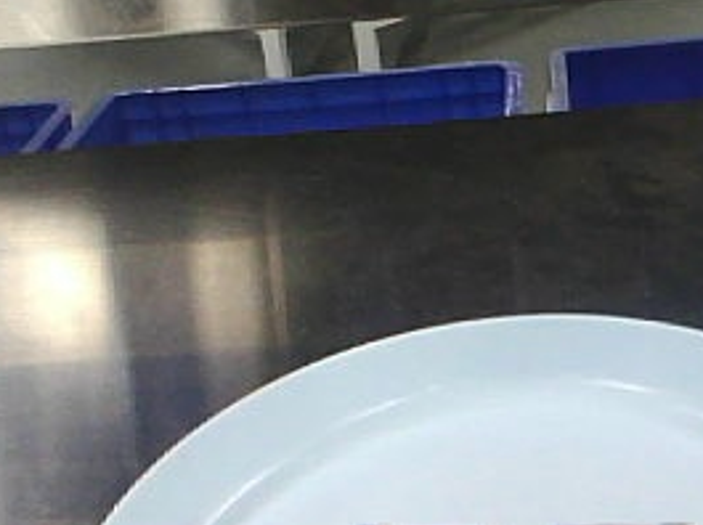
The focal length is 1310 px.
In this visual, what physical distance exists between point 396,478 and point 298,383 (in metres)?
0.037

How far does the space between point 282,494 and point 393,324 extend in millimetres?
88

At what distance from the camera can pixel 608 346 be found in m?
0.344

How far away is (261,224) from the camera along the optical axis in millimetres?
483

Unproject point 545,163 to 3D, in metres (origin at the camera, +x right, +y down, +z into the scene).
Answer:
(0.073, -0.038, 0.496)

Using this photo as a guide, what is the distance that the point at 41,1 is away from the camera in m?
0.525

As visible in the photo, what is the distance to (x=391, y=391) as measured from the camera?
35.2 cm

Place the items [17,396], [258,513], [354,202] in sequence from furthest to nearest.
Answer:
[354,202]
[17,396]
[258,513]

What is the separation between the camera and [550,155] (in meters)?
0.502

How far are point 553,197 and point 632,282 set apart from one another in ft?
0.239

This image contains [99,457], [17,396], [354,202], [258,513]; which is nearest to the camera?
[258,513]

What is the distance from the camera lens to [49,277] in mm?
470

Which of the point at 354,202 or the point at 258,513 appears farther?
the point at 354,202

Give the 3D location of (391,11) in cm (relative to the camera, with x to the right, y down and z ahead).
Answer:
(1.6, -10.0, 52.8)

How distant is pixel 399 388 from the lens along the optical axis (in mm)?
352

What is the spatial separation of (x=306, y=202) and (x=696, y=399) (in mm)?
205

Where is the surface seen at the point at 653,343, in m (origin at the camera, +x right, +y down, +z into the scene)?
(0.079, 0.021, 0.338)

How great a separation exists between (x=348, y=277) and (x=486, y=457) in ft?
0.388

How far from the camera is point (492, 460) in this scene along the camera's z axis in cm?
33.2

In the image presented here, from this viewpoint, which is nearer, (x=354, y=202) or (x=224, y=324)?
(x=224, y=324)

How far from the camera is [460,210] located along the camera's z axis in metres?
0.470

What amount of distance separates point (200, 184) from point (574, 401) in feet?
0.743

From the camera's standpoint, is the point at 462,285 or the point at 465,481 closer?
the point at 465,481
